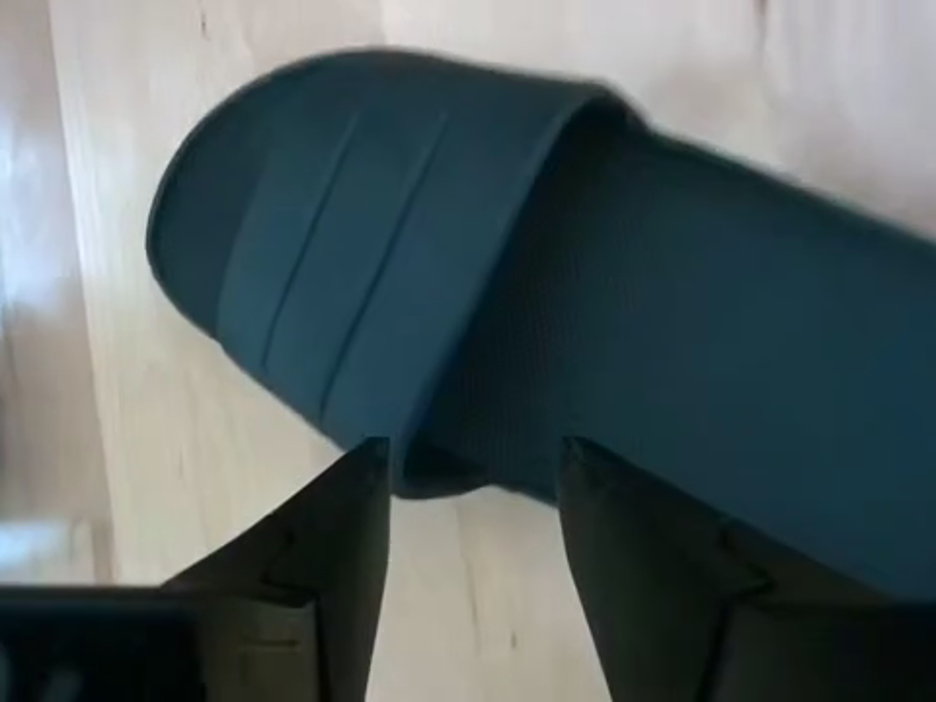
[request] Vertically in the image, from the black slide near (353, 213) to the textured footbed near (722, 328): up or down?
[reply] down
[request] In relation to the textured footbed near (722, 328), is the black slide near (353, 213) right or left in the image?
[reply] left
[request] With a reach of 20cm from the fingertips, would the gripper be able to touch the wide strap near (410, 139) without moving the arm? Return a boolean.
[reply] true
